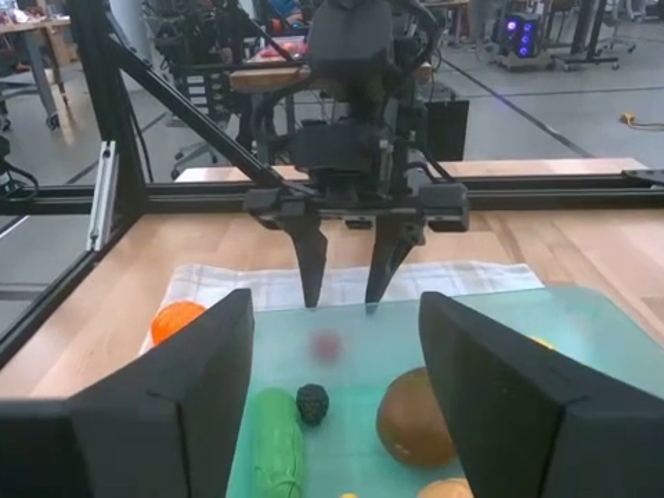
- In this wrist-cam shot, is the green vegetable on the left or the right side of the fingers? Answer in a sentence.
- Measured against the claw, the green vegetable lies left.
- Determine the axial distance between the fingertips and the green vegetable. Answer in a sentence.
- The axial distance from the jaws to the green vegetable is 0.105 meters.
